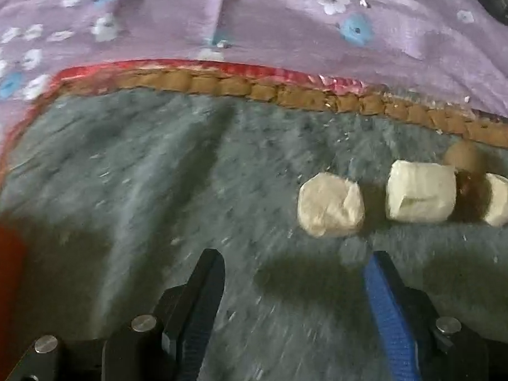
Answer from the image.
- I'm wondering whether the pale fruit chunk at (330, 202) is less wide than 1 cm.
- No
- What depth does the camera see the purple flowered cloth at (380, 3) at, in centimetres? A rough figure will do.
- It's roughly 21 cm from the lens.
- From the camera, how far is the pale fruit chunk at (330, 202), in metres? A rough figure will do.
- Its depth is about 0.14 m.
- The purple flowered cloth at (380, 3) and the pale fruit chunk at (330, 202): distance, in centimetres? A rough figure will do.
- Estimated: 16 cm.
